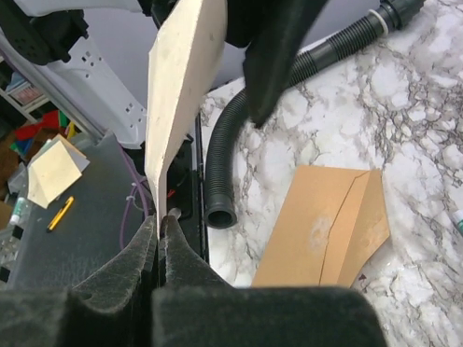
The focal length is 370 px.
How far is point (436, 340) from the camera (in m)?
0.378
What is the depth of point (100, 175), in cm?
89.9
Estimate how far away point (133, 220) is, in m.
0.737
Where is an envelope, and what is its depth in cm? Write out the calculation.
Position in the image: (331, 226)
Edges: (274, 226), (387, 226)
Span in pixels = 387 - 274 = 113 px
Physical span ≈ 15.6 cm
Distance from the camera = focal length * physical span / span in pixels = 370 * 15.6 / 113 = 51.1 cm
